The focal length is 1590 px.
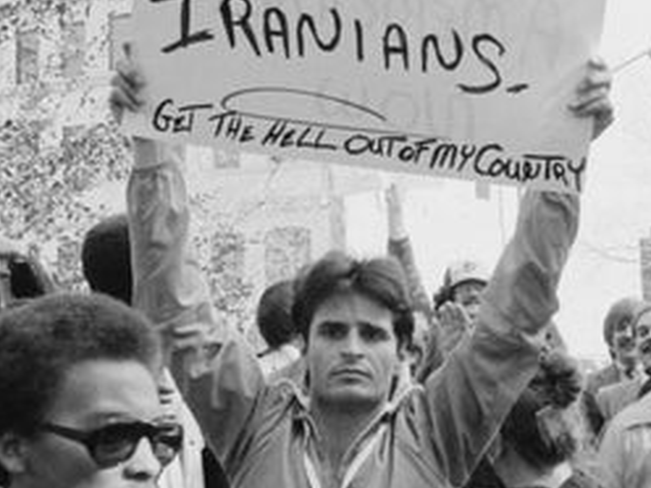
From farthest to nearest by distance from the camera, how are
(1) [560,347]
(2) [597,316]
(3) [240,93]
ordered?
(2) [597,316] > (1) [560,347] > (3) [240,93]

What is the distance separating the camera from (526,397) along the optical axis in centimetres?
482

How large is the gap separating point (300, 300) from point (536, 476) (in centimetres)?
111

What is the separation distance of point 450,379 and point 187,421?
1.32 metres

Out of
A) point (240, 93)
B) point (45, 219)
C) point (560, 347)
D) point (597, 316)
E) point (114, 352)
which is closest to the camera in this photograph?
point (114, 352)

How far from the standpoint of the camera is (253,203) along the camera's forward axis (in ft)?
145

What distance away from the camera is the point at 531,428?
4853 mm

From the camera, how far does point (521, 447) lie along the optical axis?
487cm

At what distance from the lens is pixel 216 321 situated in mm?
3955

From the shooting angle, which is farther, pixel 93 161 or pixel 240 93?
pixel 93 161

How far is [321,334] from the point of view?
406cm

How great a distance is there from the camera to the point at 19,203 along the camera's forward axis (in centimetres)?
1753

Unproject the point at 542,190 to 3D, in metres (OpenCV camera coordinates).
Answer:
(0.53, -0.13, 3.92)

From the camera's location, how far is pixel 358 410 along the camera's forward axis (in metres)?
4.02

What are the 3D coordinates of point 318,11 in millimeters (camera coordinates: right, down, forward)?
(-16, -583, 3979)

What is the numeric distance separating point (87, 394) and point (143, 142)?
129 cm

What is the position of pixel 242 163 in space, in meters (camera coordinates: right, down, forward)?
(-2.46, -2.39, 47.42)

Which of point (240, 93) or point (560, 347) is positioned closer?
point (240, 93)

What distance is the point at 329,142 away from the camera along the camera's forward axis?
155 inches

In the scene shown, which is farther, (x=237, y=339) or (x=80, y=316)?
(x=237, y=339)

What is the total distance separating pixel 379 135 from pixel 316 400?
2.27 feet

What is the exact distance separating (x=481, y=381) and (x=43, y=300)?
129cm

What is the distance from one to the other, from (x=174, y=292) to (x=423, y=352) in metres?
3.65
